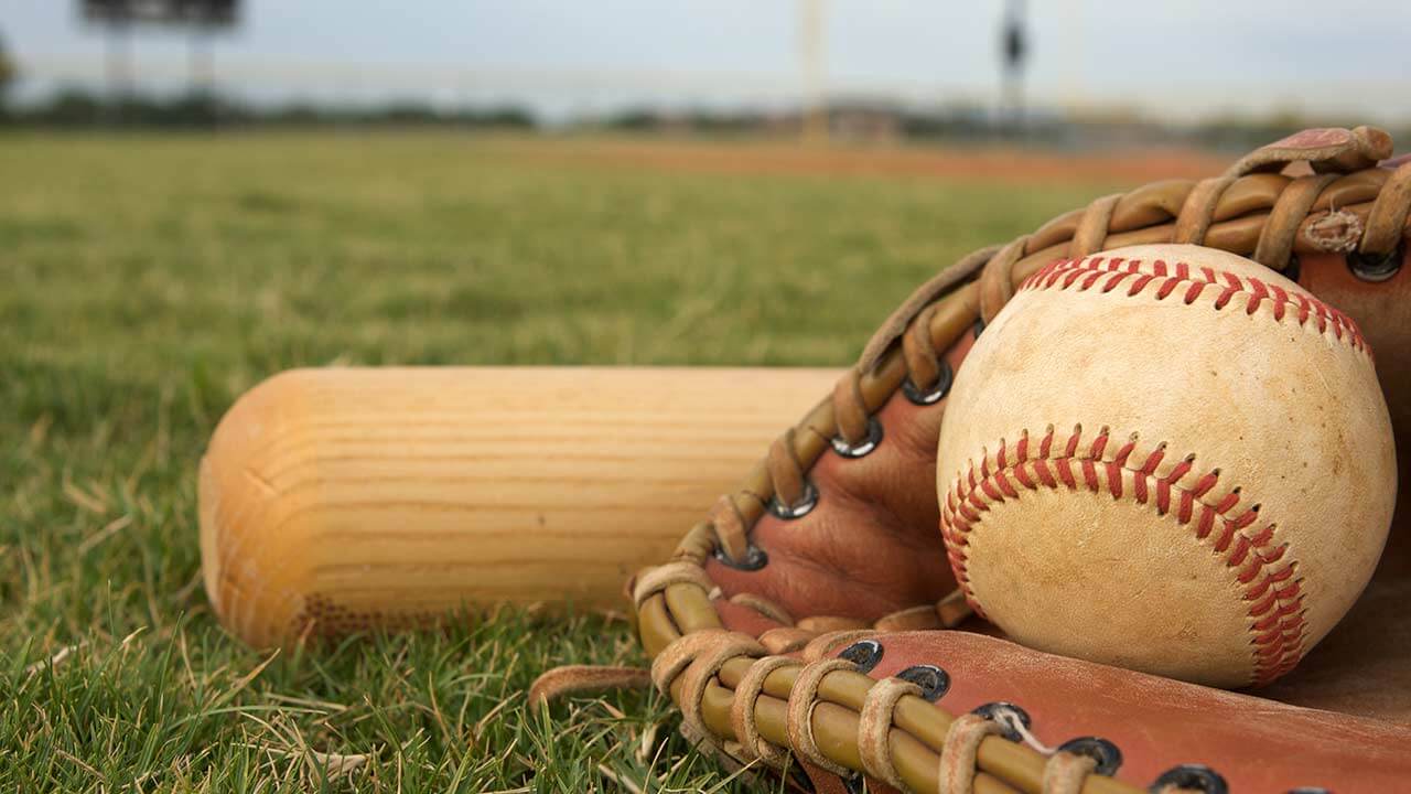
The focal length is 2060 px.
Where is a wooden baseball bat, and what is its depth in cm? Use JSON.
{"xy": [470, 486], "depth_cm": 44.1}
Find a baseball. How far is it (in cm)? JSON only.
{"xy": [1165, 467], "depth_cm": 34.6}
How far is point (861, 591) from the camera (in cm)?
41.5
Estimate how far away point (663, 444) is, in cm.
45.5
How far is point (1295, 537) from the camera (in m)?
0.35
